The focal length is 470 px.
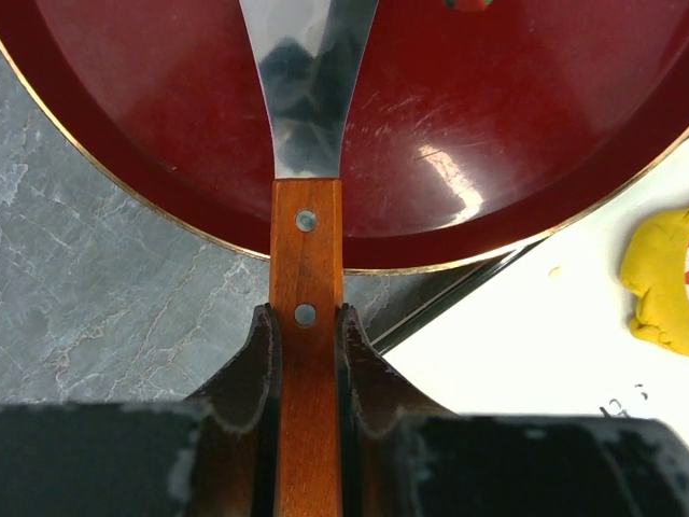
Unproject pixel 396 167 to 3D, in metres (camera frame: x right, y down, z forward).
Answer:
(0.022, -0.039, 0.200)

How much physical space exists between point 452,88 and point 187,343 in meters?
0.16

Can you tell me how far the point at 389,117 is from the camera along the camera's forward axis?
7.71 inches

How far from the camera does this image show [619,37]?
7.59 inches

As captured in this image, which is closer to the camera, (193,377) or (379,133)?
(379,133)

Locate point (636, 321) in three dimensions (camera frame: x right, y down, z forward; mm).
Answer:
(132, 29, 217)

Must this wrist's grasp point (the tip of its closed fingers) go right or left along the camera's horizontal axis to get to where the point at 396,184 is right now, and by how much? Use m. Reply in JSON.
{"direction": "right", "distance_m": 0.032}

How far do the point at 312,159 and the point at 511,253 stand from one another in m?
0.10

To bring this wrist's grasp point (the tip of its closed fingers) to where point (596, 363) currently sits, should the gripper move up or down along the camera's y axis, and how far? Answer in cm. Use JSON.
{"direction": "down", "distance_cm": 3.1}

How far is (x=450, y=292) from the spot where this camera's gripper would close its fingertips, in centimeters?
7.7

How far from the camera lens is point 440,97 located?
19.5 cm

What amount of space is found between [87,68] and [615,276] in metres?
0.24

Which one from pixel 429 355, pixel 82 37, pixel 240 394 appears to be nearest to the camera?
pixel 240 394

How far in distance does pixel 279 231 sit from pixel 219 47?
0.10 metres

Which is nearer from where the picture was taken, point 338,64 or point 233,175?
point 338,64

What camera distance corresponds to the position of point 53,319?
0.696 ft

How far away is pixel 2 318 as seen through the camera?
0.21 metres

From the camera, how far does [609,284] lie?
0.22 m

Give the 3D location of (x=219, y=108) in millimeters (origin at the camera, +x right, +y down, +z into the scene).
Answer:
(-52, -62, 191)

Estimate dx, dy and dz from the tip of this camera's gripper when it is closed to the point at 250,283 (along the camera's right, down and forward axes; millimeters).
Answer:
(-33, -7, 64)

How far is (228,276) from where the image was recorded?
0.21m

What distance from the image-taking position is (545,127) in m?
0.20

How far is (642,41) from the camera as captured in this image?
0.19 meters

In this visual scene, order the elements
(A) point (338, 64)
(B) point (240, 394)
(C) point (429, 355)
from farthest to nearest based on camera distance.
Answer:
(C) point (429, 355), (A) point (338, 64), (B) point (240, 394)

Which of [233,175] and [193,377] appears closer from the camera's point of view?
[233,175]

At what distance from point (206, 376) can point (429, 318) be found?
0.11 metres

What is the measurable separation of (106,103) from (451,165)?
14.7 cm
